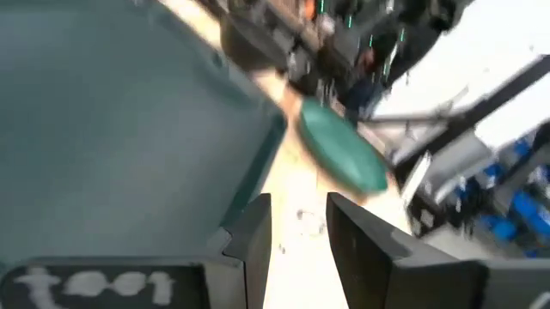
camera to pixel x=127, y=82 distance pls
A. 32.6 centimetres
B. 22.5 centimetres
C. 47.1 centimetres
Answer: A
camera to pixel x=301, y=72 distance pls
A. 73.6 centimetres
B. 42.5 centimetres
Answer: A
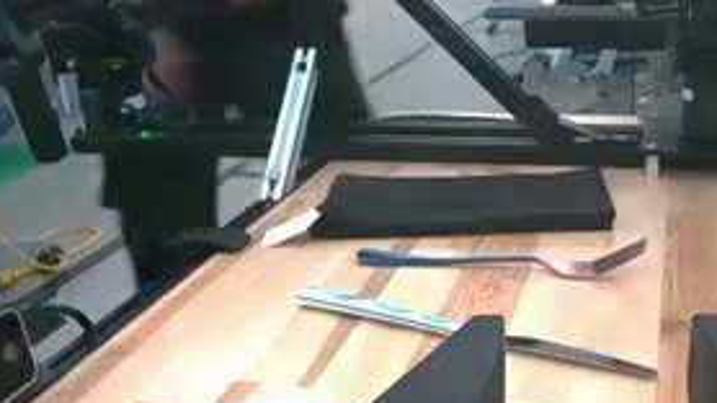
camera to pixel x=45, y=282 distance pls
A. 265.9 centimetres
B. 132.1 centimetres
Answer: A
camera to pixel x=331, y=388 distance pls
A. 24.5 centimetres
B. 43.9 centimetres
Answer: B
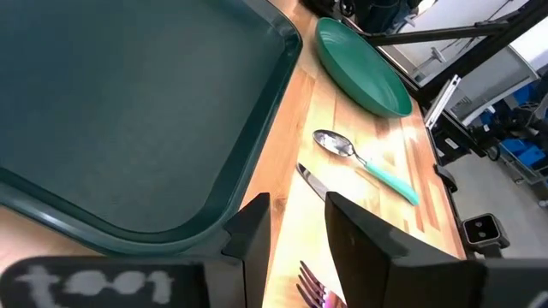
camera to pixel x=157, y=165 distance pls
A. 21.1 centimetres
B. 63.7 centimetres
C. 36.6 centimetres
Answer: A
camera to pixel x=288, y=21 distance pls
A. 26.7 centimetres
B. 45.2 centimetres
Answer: B
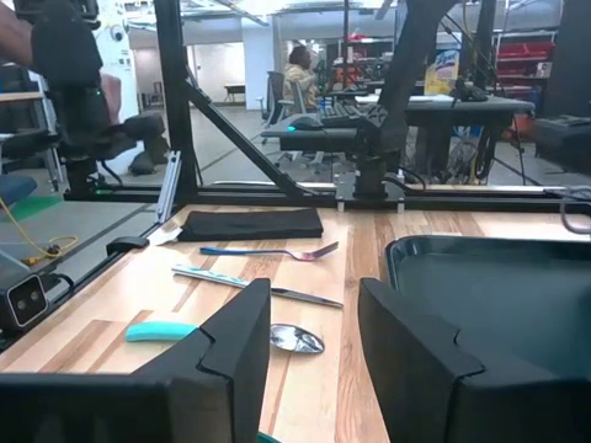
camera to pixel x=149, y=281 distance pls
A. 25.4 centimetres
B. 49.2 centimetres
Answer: B
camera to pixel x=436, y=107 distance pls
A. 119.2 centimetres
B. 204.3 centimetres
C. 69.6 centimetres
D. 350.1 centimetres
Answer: A
